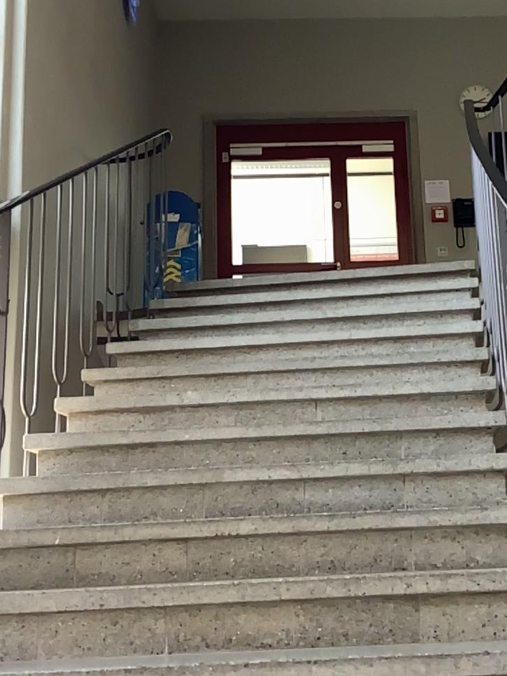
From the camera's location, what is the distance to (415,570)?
115 inches

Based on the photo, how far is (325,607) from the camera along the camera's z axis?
273 centimetres

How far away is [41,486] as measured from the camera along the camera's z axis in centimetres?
365

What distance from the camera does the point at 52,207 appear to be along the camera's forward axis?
4321 mm

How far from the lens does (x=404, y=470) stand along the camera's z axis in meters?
3.53

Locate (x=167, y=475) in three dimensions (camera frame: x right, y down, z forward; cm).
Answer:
(-27, 44, 365)

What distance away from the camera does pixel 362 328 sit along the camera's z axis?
471cm

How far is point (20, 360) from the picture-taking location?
382 centimetres

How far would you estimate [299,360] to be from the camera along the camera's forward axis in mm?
4431

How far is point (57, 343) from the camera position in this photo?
4302mm
